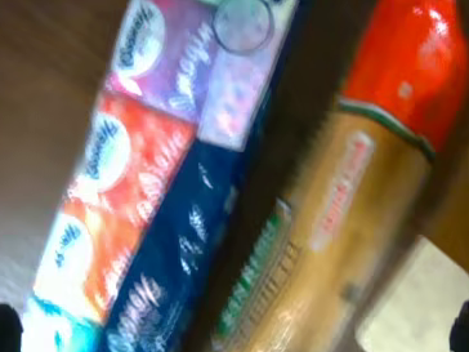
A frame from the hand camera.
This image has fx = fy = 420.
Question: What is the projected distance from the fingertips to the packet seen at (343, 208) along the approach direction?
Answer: 3.0 in.

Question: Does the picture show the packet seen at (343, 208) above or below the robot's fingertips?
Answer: Above.

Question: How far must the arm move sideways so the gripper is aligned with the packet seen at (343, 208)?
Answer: Right: 1.5 in.

